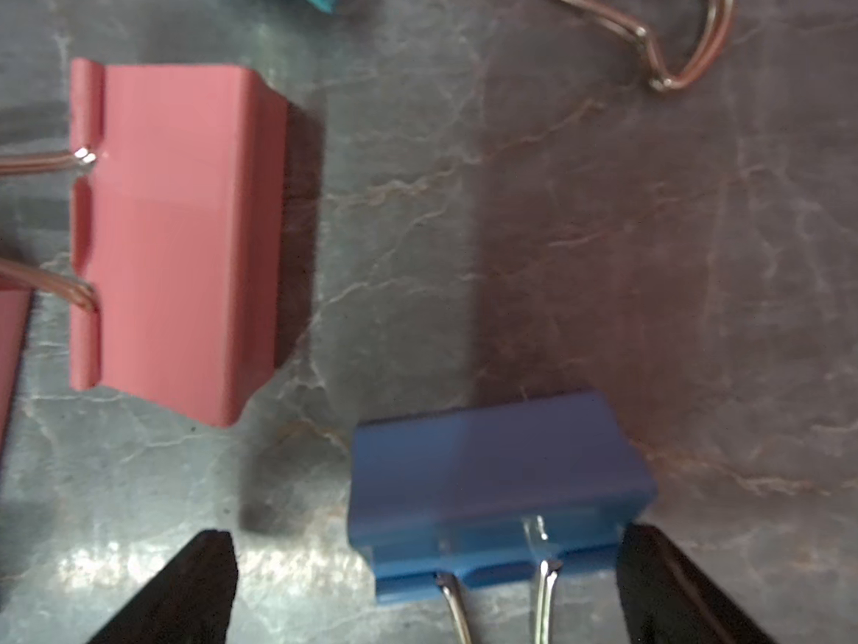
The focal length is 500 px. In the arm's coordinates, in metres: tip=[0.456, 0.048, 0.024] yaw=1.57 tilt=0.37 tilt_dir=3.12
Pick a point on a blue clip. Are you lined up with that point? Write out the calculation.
Blue clip: pixel (493, 486)
Going straight down, the gripper lands at: (422, 563)
Offset right in the picture: about 0.012 m
Offset up in the picture: about 0.019 m
Picture right, in the arm's axes = (cos(yaw), sin(yaw)) = (cos(1.57), sin(1.57)) = (0.001, 1.000)
Picture up, in the arm's axes = (-sin(yaw), cos(yaw)) = (-1.000, 0.001)
Move = offset right * picture right + offset up * picture up = 0.012 * (0.001, 1.000) + 0.019 * (-1.000, 0.001) = (-0.019, 0.012) m
Target = tip + move = (0.456, 0.048) + (-0.019, 0.012) = (0.437, 0.060) m
Distance to move = sqrt((-0.019)^2 + 0.012^2) = 0.022 m
Lined up (within 0.02 m)? 0.022 >= 0.02, so no
